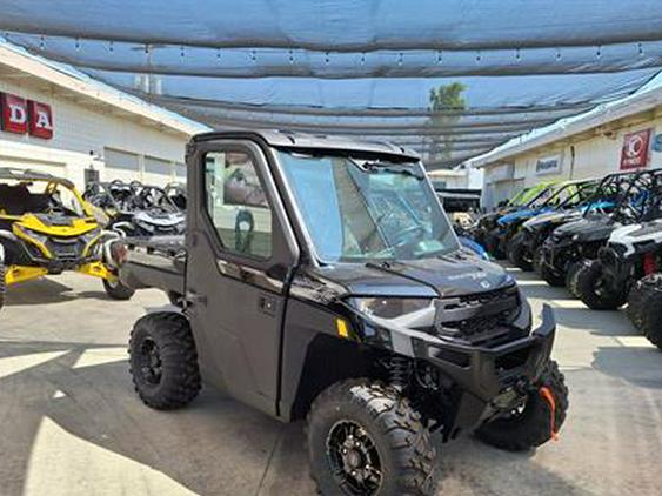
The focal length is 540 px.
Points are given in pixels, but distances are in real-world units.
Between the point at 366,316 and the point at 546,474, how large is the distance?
1504mm

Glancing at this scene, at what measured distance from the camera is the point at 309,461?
270 cm

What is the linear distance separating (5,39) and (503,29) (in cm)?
593

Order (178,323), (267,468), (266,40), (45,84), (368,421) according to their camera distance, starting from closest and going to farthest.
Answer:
(368,421), (267,468), (178,323), (266,40), (45,84)

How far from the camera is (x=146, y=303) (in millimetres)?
7071

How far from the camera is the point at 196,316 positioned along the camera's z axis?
3197mm

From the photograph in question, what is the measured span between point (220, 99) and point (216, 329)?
7744 mm

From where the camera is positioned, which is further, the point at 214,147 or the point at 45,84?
the point at 45,84

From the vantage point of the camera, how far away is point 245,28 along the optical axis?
5.78 meters

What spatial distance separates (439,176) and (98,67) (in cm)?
4079

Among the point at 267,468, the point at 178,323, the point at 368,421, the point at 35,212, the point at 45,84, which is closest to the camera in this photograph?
the point at 368,421

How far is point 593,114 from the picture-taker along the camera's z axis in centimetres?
1652

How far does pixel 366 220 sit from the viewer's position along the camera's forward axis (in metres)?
2.90

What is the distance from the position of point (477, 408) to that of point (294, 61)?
231 inches

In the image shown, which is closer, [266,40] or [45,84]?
[266,40]

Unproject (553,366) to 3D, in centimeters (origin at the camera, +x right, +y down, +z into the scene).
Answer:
(127, 68, 314)

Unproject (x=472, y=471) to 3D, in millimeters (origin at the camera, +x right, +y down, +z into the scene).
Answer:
(770, 1224, 2986)

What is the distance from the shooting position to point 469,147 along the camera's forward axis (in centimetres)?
1732

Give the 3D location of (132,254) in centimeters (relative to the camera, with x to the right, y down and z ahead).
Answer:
(-151, 5, 405)

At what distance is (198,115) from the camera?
1164 centimetres

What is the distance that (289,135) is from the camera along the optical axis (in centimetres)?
293

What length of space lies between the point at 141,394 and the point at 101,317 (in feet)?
9.40

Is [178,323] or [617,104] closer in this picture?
[178,323]
